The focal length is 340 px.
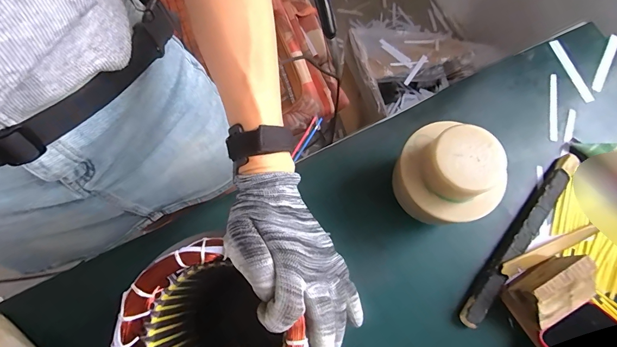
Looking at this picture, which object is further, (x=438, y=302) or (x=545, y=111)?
(x=545, y=111)

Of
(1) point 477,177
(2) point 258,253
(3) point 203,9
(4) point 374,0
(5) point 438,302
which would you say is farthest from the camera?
(4) point 374,0

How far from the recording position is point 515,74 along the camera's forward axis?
513 millimetres

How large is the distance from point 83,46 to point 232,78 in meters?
0.121

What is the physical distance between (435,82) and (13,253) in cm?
108.8

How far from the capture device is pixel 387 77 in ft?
3.001

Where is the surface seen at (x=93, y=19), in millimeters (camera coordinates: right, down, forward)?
(-178, -127, 278)

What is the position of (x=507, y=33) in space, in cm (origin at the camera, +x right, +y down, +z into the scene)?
(70.6, -49.9, 119.9)

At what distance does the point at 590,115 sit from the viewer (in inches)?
19.25

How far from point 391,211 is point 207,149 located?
0.269 m

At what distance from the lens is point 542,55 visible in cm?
52.7

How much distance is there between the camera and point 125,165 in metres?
0.388

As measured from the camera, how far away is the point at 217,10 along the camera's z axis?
0.267 metres

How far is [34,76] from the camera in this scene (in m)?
0.249

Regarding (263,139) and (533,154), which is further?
(533,154)

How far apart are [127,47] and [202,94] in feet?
0.491

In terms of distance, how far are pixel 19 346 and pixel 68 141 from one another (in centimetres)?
23.7

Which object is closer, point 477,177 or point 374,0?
point 477,177

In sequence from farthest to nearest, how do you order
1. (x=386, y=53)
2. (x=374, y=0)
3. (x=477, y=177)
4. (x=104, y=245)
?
(x=374, y=0)
(x=386, y=53)
(x=104, y=245)
(x=477, y=177)

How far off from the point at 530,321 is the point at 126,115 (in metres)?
0.497

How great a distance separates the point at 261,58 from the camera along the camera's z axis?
28.4 centimetres

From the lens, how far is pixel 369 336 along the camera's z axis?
40.3 cm

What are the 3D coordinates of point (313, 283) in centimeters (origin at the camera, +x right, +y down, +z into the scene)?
(0.4, 8.0, 24.4)
